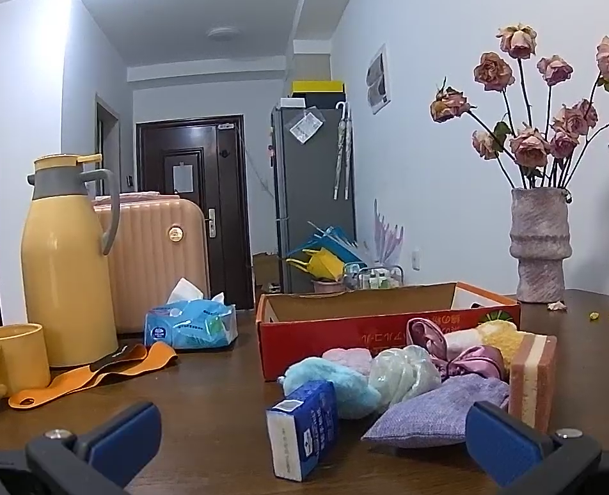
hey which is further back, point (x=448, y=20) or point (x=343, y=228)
Point (x=343, y=228).
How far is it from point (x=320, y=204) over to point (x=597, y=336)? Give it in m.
I get 2.88 m.
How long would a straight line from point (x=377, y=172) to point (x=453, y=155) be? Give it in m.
Straight line: 1.09 m.
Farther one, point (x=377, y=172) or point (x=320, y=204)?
Point (x=320, y=204) is farther.
